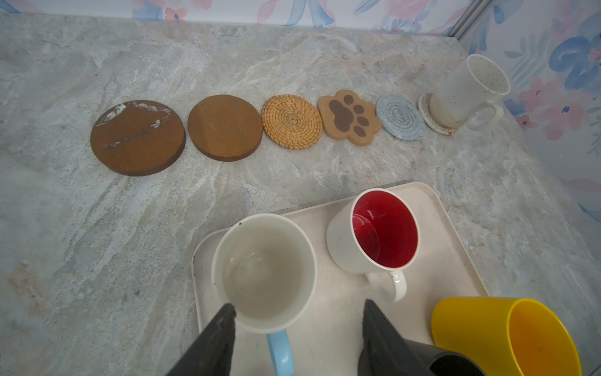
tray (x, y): 435,234
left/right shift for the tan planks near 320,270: Not in the image.
